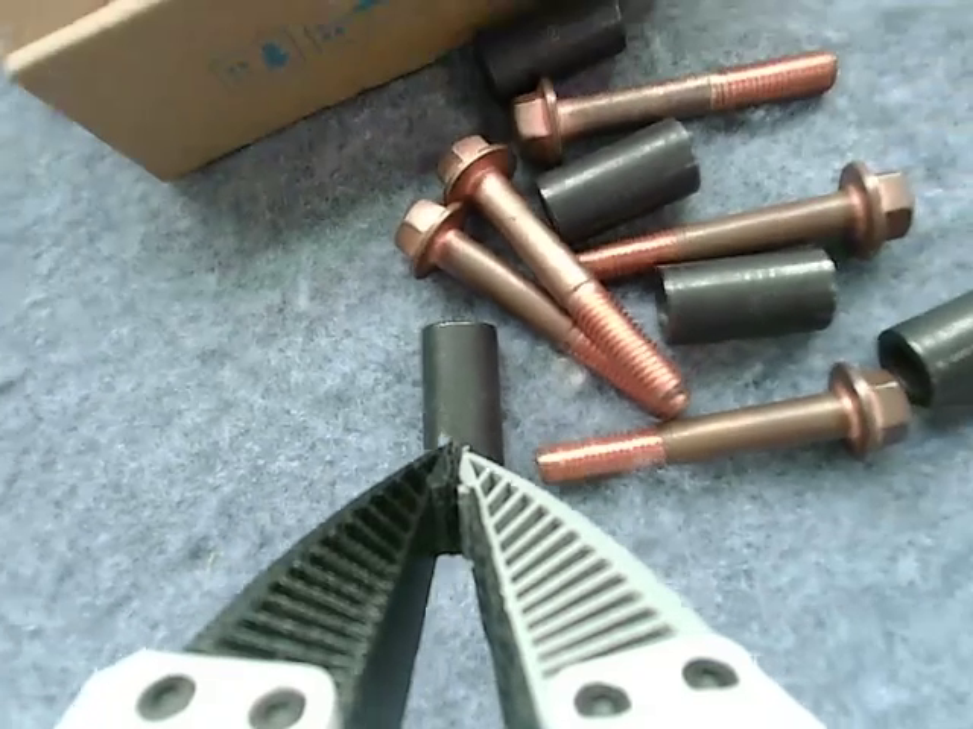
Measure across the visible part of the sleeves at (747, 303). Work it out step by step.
True size ≈ 1.8 cm
Edge pixels: (742, 255), (752, 338)
Size in the image = √((752 - 742)² + (338 - 255)²) = 84 px
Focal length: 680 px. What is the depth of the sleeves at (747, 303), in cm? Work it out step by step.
Depth = focal length · true size / size in the image = 680 · 1.8 / 84 = 14.6 cm
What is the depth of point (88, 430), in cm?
17.4
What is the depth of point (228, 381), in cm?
17.1
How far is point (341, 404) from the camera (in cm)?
16.6
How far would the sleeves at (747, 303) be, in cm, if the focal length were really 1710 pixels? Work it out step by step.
Depth = focal length · true size / size in the image = 1710 · 1.8 / 84 = 36.6 cm
